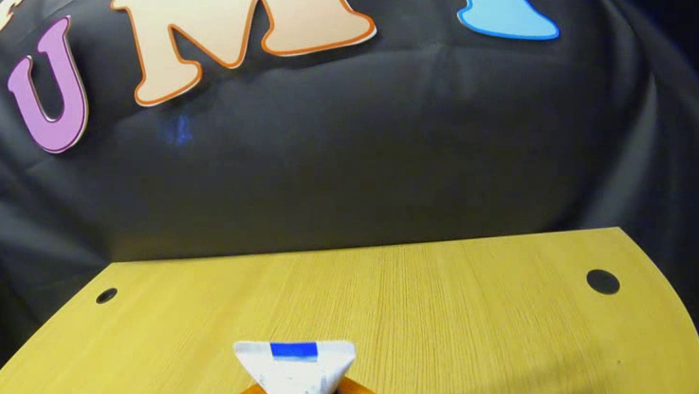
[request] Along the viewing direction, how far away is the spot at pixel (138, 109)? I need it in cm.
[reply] 39.9
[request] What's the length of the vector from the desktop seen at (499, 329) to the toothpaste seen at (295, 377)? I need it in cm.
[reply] 23.9
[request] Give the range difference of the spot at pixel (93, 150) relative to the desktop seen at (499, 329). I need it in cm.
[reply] 17.0
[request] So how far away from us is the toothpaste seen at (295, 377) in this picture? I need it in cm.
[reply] 9.6
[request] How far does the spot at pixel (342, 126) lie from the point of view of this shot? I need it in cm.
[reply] 41.3
